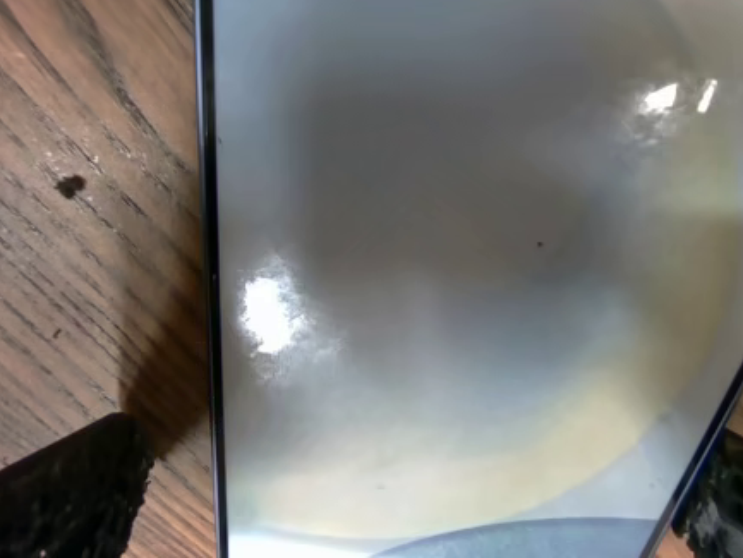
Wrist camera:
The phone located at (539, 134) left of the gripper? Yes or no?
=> No.
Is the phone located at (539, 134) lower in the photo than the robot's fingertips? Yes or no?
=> No.
